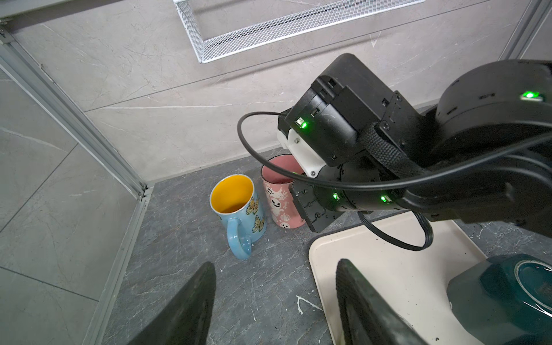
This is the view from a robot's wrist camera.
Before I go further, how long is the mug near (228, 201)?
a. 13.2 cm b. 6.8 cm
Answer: a
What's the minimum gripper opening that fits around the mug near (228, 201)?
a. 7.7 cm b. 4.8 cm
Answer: a
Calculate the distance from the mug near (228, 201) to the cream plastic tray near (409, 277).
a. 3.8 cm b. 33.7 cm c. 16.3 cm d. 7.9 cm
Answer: b
